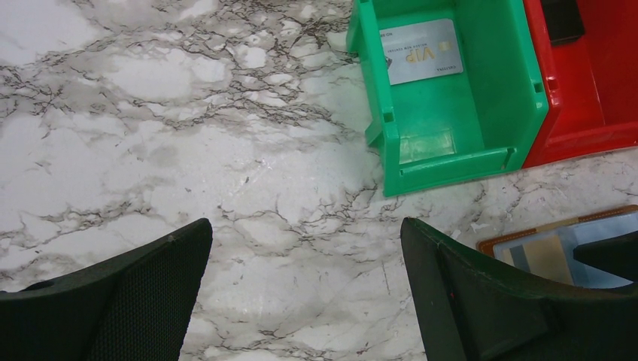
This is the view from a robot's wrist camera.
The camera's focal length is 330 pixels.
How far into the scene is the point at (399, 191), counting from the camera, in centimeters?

27.1 cm

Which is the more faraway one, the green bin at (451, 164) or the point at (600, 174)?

the point at (600, 174)

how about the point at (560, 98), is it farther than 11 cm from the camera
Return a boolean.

true

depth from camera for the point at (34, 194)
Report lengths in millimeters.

299 mm

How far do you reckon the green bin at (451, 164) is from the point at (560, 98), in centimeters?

8.6 cm

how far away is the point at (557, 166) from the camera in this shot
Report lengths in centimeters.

30.9 cm

